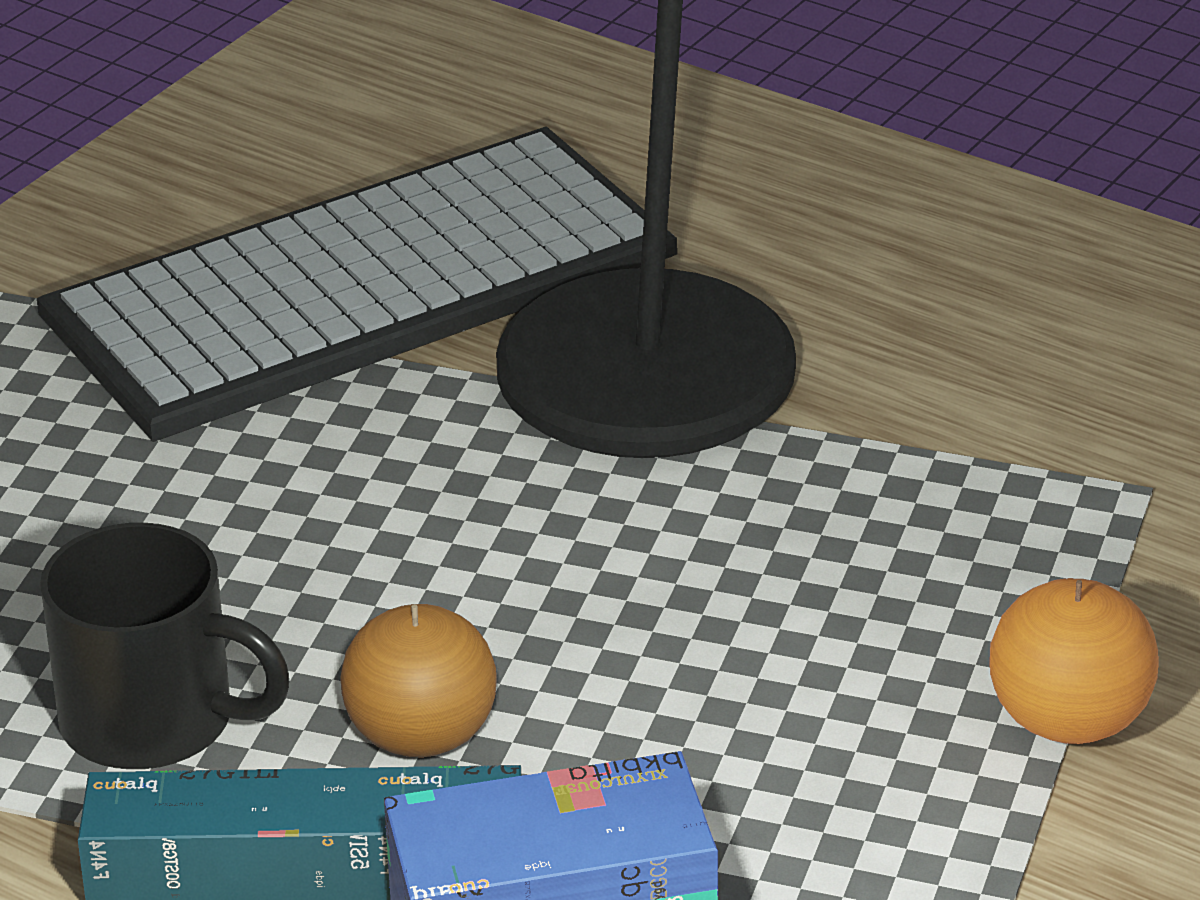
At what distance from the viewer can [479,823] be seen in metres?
1.55

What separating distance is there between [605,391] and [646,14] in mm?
1845

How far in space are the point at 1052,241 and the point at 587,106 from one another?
280 mm

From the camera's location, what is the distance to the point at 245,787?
163.0cm

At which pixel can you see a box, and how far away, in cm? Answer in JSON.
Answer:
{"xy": [249, 831], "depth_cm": 160.8}

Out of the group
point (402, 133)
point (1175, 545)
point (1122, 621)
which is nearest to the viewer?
point (1122, 621)

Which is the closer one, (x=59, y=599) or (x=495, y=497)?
(x=59, y=599)

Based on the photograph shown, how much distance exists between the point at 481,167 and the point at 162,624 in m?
0.47

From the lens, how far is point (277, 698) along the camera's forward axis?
1.68m

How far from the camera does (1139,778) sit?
1685 mm

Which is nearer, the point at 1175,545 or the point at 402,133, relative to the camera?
the point at 1175,545

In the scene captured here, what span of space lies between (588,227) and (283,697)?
0.42 m

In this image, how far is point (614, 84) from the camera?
2160mm

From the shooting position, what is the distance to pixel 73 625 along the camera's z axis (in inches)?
65.28

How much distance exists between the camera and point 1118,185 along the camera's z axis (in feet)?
11.28

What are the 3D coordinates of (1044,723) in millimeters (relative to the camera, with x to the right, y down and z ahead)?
(190, 117, 1673)

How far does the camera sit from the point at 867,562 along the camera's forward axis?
180.6 cm

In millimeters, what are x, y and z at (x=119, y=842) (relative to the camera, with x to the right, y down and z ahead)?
(-198, 162, 1607)
